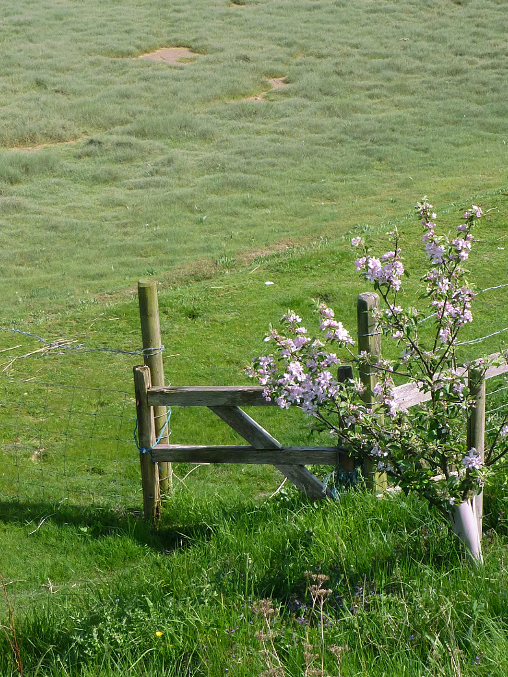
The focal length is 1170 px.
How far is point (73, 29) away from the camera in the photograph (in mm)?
26009

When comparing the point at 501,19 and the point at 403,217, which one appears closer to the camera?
the point at 403,217

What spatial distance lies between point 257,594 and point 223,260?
887 centimetres

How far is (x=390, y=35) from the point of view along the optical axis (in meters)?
25.9

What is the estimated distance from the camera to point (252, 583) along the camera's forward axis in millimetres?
6326

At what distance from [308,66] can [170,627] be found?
1930 centimetres

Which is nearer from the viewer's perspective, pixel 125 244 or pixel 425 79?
pixel 125 244

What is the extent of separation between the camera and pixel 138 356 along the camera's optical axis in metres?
12.1

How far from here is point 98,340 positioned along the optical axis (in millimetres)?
12245

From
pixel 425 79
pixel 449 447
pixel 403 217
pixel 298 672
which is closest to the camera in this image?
pixel 298 672

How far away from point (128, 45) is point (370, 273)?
20030 millimetres

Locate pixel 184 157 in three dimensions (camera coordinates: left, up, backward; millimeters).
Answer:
(1143, 2990, -19153)

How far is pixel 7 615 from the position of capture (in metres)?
7.05

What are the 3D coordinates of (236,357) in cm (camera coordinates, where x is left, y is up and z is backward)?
(17, -19, -1169)

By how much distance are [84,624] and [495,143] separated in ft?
49.5

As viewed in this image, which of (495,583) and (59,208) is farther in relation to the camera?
(59,208)

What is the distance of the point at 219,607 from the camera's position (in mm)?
6071

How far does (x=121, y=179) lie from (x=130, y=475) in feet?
30.7

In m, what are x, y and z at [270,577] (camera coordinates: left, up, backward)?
(-0.09, -1.30, -6.47)

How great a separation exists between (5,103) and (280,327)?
11.2 metres

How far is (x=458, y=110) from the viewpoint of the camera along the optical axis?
69.9ft

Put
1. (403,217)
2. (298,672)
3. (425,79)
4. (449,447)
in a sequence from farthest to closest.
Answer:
(425,79), (403,217), (449,447), (298,672)

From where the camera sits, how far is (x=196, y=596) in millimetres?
6375
